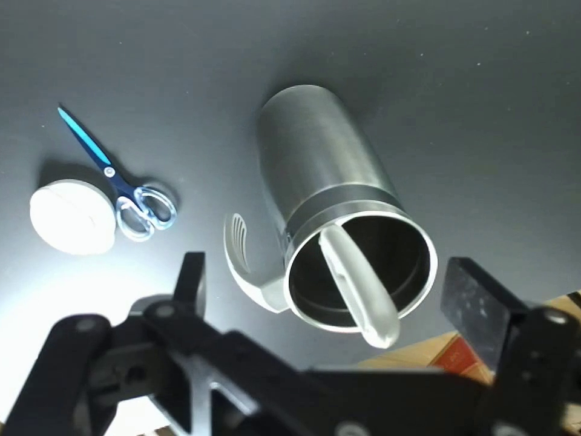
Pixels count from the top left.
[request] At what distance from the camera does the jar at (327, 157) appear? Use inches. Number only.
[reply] 11.3
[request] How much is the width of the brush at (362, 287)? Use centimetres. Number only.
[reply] 1.8
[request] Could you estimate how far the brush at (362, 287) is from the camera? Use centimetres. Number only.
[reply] 18.0
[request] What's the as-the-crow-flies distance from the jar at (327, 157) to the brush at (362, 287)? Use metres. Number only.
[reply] 0.126
